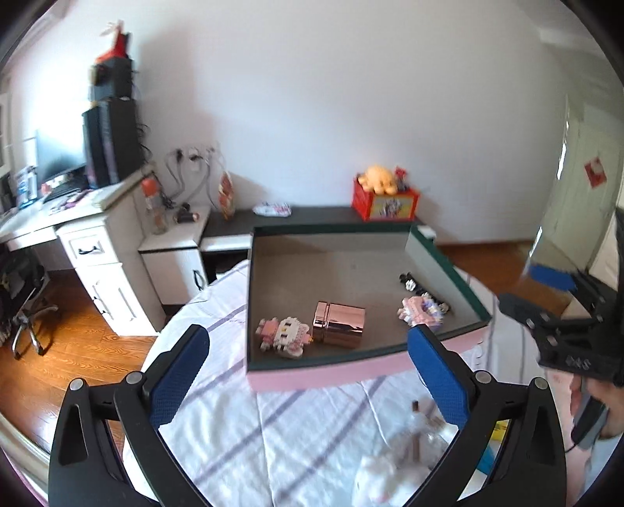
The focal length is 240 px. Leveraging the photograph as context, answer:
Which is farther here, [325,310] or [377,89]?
[377,89]

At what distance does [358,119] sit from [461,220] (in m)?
1.196

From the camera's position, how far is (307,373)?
19.5 centimetres

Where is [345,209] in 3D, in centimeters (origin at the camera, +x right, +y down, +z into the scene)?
(22.3, -26.9, 134.2)

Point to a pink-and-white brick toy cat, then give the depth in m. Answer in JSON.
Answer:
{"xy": [284, 334], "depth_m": 0.241}

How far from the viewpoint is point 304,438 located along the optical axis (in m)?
0.172

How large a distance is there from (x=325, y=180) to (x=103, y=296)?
129.4 cm

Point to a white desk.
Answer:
(89, 241)

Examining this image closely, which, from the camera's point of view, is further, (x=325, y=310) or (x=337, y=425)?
(x=325, y=310)

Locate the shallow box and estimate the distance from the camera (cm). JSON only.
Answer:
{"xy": [448, 270], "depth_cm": 30.9}

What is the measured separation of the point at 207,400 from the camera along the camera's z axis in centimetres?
19.2

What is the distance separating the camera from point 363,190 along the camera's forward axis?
3.946 feet

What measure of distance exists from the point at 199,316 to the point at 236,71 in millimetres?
1145

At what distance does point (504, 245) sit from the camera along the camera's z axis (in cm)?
198.3

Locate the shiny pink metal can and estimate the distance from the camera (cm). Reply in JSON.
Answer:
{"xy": [339, 324], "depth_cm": 23.4}

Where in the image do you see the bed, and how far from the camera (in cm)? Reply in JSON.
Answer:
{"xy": [312, 428], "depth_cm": 18.1}

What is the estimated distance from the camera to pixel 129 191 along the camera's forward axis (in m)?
0.801

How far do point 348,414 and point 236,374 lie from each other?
12.2 centimetres

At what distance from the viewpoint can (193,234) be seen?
3.201 feet

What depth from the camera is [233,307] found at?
0.986 feet

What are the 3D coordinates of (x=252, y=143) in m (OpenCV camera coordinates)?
(-0.272, -0.572, 1.101)

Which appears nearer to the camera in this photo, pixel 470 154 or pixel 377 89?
pixel 377 89
